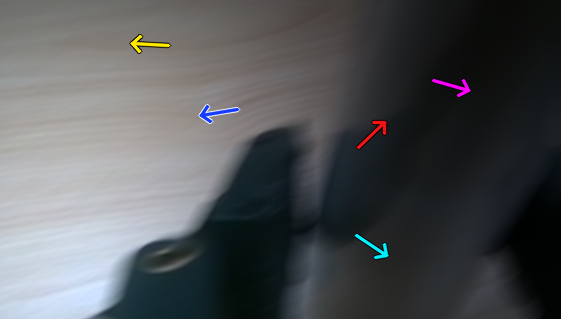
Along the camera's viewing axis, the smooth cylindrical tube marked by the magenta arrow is 6 cm out.
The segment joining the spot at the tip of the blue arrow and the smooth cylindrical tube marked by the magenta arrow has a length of 14 cm.
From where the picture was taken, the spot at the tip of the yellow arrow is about 21 cm away.
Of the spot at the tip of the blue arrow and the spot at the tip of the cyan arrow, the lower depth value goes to the spot at the tip of the cyan arrow.
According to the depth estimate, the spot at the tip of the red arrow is 7 cm from the camera.
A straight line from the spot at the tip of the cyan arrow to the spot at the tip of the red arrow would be 2 cm long.
